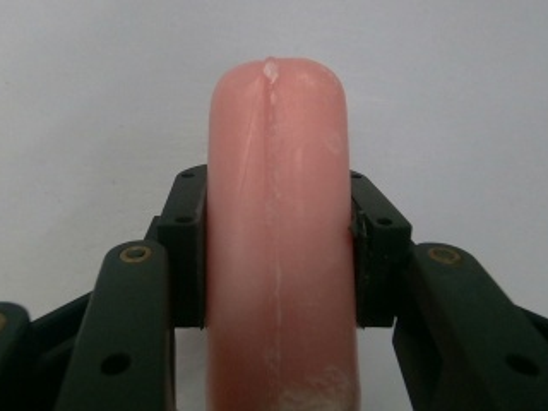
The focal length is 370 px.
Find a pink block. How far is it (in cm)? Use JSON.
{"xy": [281, 303], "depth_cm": 7.6}
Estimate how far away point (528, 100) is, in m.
0.144
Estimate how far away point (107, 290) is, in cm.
6.5
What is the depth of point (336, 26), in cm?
14.6
